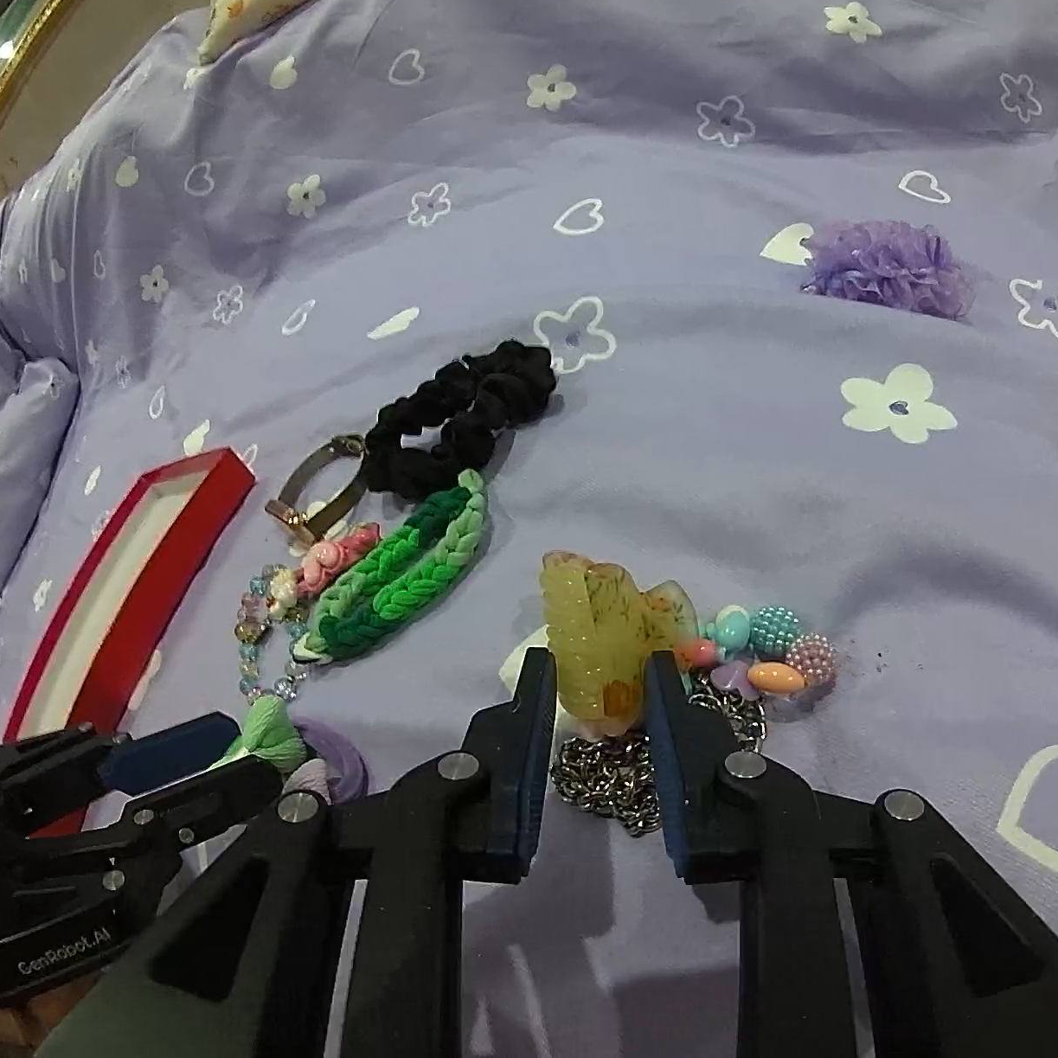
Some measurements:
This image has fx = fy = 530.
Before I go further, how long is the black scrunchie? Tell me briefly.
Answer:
0.092m or so.
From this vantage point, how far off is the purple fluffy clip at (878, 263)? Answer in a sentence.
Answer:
It's 0.182m away.
